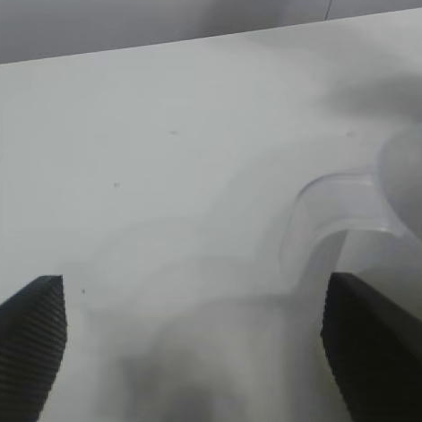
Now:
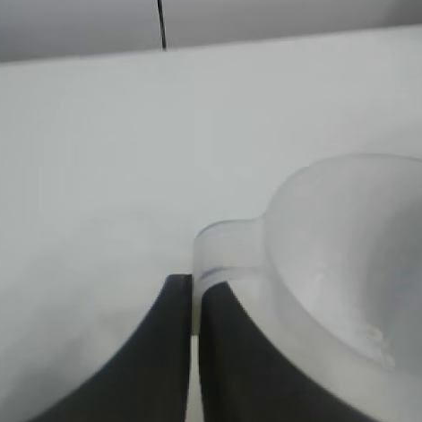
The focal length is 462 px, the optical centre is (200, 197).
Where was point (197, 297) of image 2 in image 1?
on the gripper
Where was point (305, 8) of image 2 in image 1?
[108, 48]
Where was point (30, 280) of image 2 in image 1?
out of view
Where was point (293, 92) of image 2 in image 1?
[121, 155]
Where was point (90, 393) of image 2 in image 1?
on the gripper
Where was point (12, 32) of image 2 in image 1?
out of view
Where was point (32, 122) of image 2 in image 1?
out of view
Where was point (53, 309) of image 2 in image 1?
out of view
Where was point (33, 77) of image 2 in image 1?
out of view
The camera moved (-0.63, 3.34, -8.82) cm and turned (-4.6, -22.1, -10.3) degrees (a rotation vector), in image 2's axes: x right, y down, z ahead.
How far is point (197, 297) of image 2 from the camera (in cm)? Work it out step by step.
Same point in image 1: it moves with the camera, so can't triangulate
Estimated depth ≈ 10.6 cm
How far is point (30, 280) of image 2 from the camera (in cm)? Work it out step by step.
Same point in image 1: out of view, so can't triangulate
Estimated depth ≈ 22.0 cm
